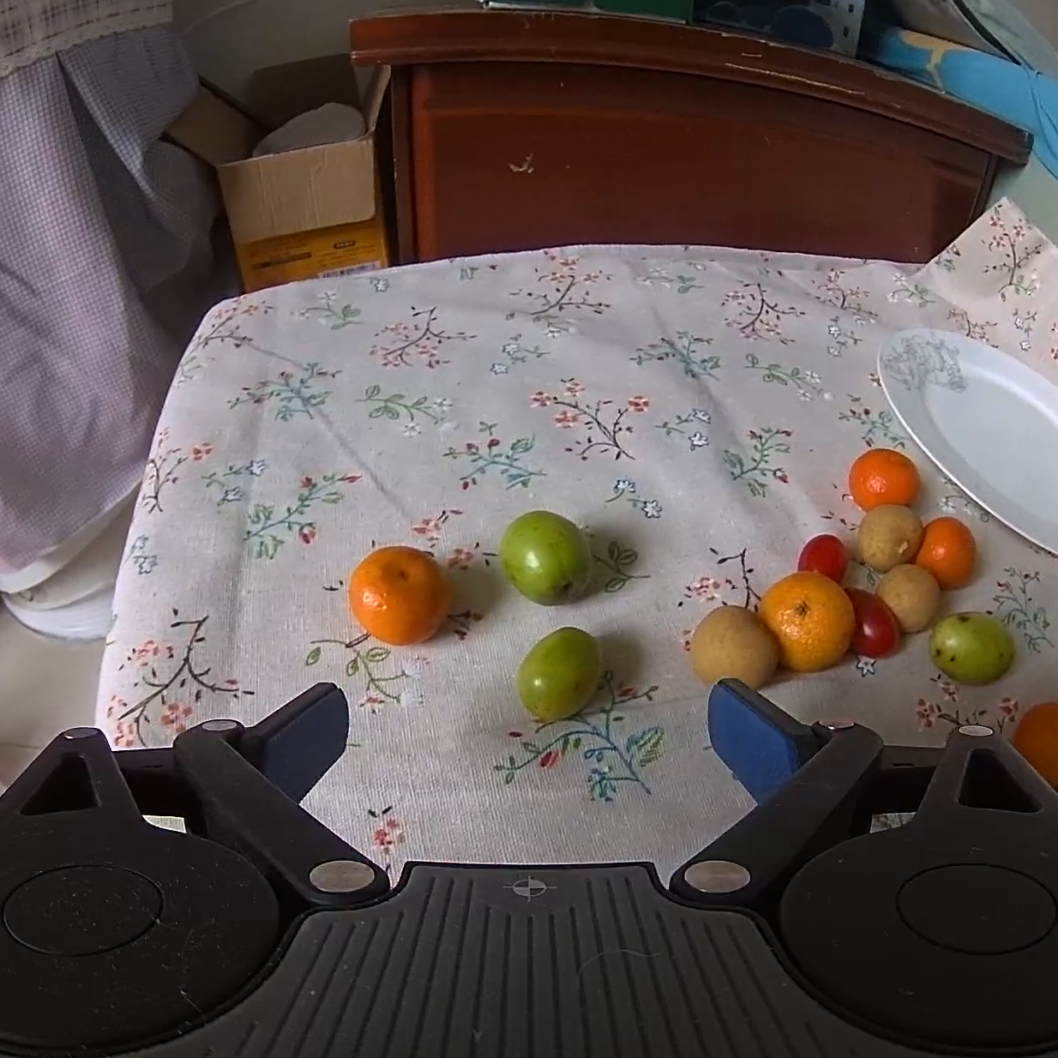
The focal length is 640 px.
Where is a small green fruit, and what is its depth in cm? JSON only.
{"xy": [558, 673], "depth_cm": 18.7}
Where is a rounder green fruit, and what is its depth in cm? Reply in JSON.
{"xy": [545, 557], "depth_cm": 21.0}
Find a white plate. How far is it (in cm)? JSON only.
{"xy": [1019, 450], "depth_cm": 30.0}
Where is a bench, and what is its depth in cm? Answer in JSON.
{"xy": [445, 356], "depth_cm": 32.2}
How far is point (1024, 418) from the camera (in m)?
0.324
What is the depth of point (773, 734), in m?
0.110
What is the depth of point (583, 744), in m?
0.190
